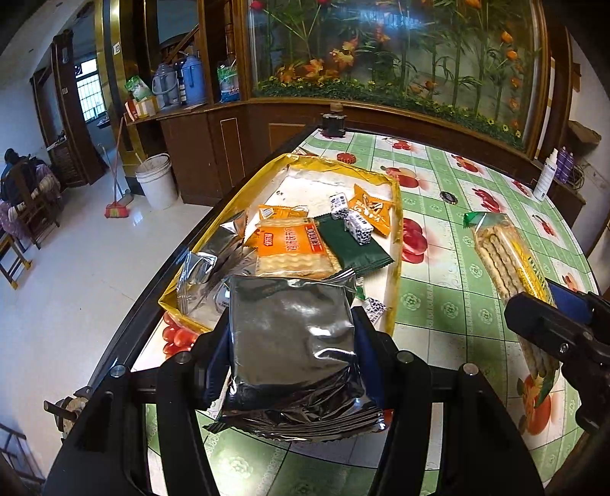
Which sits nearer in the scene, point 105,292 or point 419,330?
point 419,330

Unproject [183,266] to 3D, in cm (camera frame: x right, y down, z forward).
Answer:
(-9.2, 1.4, 18.1)

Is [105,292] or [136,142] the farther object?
[136,142]

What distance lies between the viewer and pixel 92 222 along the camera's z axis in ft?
5.364

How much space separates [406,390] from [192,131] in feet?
5.104

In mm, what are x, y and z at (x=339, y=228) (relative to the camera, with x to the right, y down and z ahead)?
(49, -23, 246)

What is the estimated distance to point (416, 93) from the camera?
927mm

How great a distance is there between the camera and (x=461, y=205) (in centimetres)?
33.7

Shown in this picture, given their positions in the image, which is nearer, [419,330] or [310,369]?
[310,369]

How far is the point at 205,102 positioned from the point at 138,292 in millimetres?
1228

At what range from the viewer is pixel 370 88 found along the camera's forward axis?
1002 millimetres

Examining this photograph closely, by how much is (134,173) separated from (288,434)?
234.2 centimetres

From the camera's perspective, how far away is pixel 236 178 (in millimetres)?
1499

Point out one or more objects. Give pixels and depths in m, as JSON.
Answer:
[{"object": "dark green sachet", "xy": [350, 244], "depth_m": 0.228}, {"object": "orange pouch", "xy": [370, 212], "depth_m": 0.268}, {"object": "silver foil packet", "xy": [293, 343], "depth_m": 0.093}, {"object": "yellow tray", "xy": [396, 237], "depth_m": 0.241}, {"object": "orange cracker pack", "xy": [291, 248], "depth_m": 0.185}, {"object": "tabletop", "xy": [450, 305], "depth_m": 0.205}]

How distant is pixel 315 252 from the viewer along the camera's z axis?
18.0 cm

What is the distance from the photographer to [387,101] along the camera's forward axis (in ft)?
3.303

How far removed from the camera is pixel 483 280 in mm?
223

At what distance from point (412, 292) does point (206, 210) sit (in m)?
1.603
